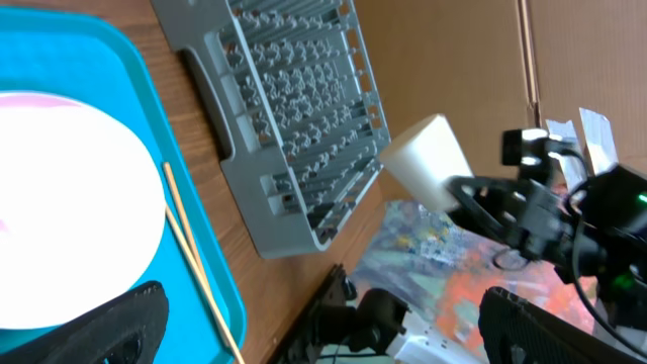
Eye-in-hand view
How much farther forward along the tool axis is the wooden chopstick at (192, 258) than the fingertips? 23.4 centimeters.
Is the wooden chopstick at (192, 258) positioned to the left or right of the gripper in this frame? Left.
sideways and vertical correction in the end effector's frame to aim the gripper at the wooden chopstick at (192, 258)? Left by 15.4 centimeters / down by 17.6 centimeters.
